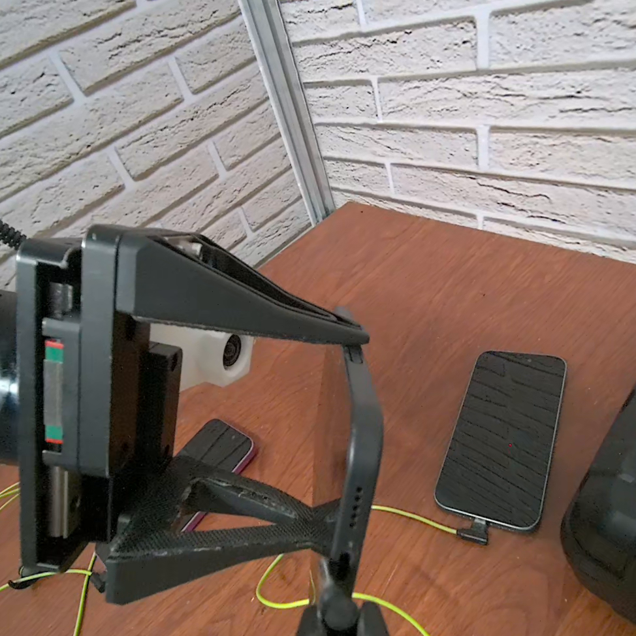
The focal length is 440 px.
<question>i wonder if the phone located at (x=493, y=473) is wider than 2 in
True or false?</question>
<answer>True</answer>
